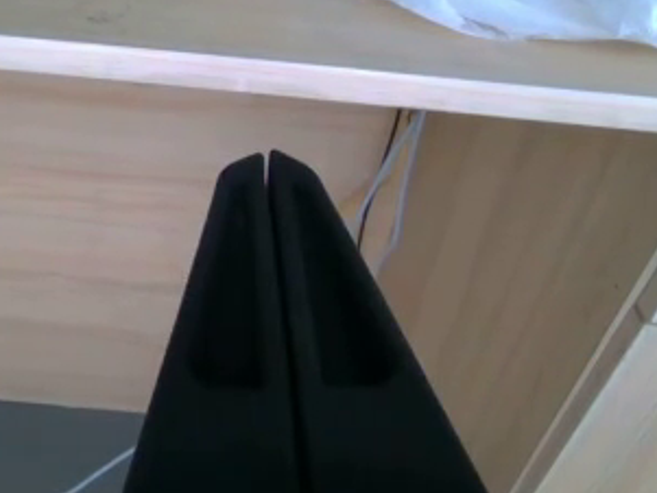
From where the picture was taken, the surface at (391, 51) is about 14 in away.
Going straight from the surface at (492, 105) to the surface at (653, 419) covers 11 in.
Given the surface at (492, 105) and the surface at (653, 419), the farther one from the lens is the surface at (653, 419).
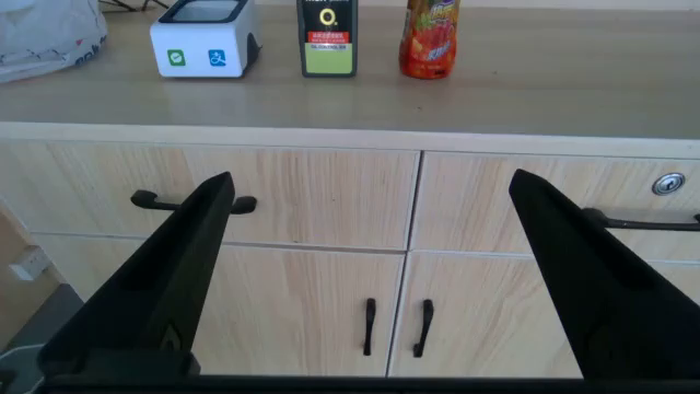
From where the picture was taken, the surface at (360, 159) is about 11 in away.
Going straight from the surface at (641, 234) to the surface at (103, 271) covers 21 in.
Given the surface at (245, 24) and the surface at (641, 234), the farther one from the lens is the surface at (245, 24).
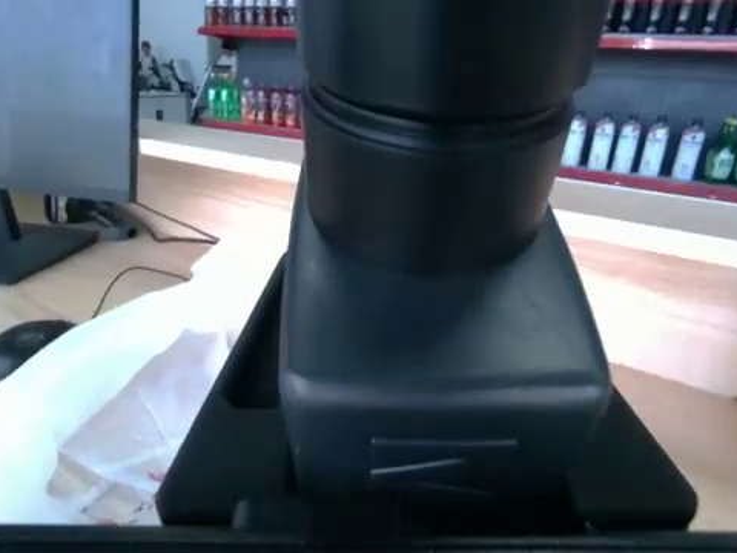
From where the picture was taken, the surface at (690, 257) is about 16 in away.
Going straight from the surface at (88, 475) to the surface at (254, 79) covers 89 in.
Given the surface at (88, 475) and the surface at (662, 76), the farther one from the lens is the surface at (662, 76).
